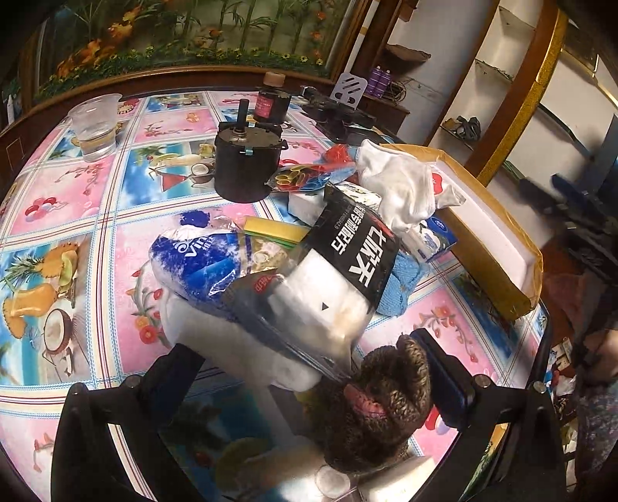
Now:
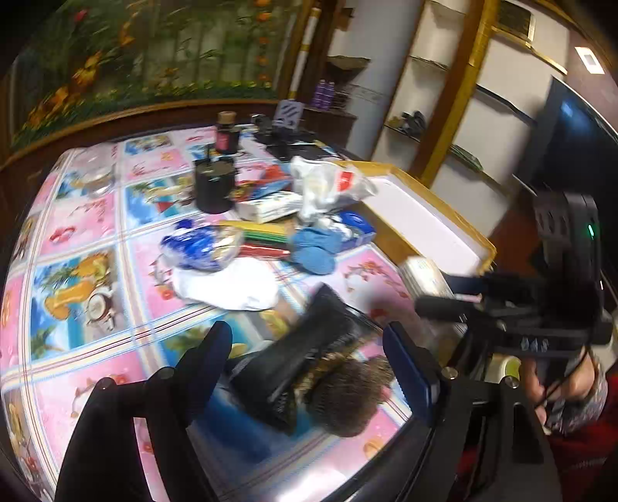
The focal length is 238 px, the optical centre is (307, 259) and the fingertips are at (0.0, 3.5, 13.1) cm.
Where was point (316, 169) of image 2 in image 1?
[396, 162]
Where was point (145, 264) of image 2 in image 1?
[124, 273]
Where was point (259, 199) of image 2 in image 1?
[317, 192]
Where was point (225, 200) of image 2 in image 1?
[264, 188]
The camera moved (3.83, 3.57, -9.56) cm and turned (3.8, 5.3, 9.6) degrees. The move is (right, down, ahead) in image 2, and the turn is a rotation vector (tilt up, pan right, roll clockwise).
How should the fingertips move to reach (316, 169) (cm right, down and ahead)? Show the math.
Match in image 1: (396, 162)
Lens distortion: too large to triangulate
Depth by eye ≈ 32.8 cm
Right of the camera ≈ 1.3 cm
Down from the camera ≈ -13.1 cm
Offset = (right, down, depth) - fingertips = (1.3, -13.1, 32.8) - (0.0, 3.5, 13.1) = (1.3, -16.6, 19.7) cm
Between the fingers? no
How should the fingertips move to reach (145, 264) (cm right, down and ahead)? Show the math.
Match in image 1: (124, 273)
Lens distortion: too large to triangulate
Depth by eye ≈ 21.5 cm
Right of the camera ≈ -17.7 cm
Down from the camera ≈ 0.5 cm
Offset = (right, down, depth) - fingertips = (-17.7, 0.5, 21.5) - (0.0, 3.5, 13.1) = (-17.7, -3.0, 8.4) cm
Between the fingers? no
